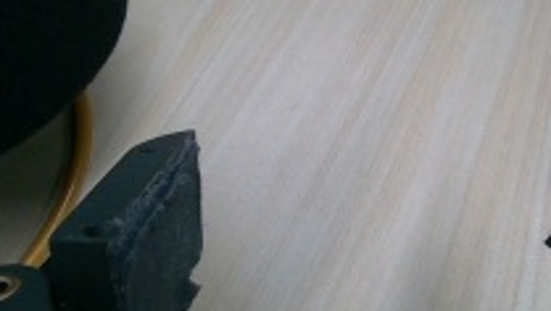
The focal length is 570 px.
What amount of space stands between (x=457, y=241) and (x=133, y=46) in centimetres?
14.5

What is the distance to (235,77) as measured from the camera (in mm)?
214

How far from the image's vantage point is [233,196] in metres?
0.185

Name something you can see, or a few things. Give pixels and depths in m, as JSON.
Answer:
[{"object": "thin orange-yellow curve", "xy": [69, 175], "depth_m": 0.195}]

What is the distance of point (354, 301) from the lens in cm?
16.0

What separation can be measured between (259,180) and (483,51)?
9.7 cm

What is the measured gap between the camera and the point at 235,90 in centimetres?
21.0

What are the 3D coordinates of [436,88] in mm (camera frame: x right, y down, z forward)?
(58, -24, 200)

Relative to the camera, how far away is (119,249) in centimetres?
7.2

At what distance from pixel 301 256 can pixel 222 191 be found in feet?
0.115

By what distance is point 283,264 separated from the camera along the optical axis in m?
0.170

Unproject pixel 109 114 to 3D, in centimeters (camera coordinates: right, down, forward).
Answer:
(-5.9, -1.5, 21.2)

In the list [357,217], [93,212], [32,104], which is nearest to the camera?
[93,212]

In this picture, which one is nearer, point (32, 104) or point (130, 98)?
point (32, 104)

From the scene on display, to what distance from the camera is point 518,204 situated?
6.70 inches

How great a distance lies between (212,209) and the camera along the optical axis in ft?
0.602

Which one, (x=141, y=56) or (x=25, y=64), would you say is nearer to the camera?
(x=25, y=64)

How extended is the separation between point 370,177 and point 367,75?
44 mm
